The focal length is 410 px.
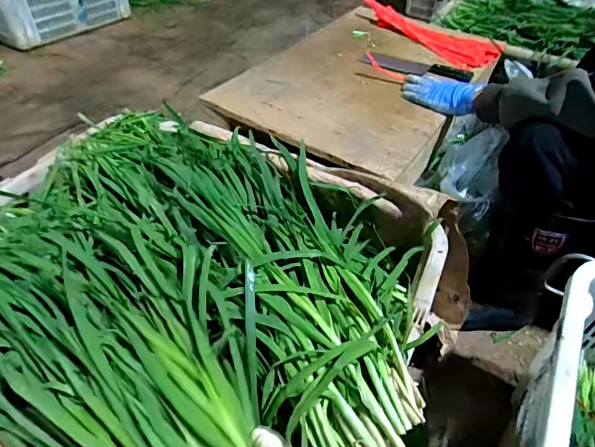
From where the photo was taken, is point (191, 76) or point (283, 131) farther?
point (191, 76)

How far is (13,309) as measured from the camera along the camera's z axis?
47.9cm

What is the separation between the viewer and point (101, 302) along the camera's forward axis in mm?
458

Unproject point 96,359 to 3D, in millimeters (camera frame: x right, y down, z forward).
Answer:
(-188, 127, 394)

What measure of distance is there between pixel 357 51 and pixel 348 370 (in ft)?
2.80

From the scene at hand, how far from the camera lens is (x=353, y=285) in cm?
45.0

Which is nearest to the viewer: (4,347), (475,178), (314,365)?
(314,365)

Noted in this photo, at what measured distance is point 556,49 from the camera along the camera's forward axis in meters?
1.02

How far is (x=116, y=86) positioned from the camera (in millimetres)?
1532

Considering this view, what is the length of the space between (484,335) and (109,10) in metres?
1.90

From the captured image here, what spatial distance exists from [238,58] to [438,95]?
109.5 centimetres

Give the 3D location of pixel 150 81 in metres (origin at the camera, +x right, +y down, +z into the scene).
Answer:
(-0.546, -0.529, 1.558)

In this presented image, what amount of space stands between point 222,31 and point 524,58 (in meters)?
1.25

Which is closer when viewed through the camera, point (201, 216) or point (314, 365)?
point (314, 365)

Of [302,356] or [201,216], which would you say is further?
[201,216]

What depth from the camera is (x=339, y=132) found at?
787 millimetres

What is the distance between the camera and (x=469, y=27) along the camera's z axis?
44.80 inches

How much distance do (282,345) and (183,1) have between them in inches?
84.02

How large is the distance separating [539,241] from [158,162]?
63.6 centimetres

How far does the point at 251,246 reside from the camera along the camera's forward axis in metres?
0.46

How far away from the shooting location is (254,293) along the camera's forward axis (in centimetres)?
42.0

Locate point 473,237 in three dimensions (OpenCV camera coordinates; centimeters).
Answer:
(33.8, 2.7, 78.1)

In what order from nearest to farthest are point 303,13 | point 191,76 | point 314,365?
point 314,365 < point 191,76 < point 303,13
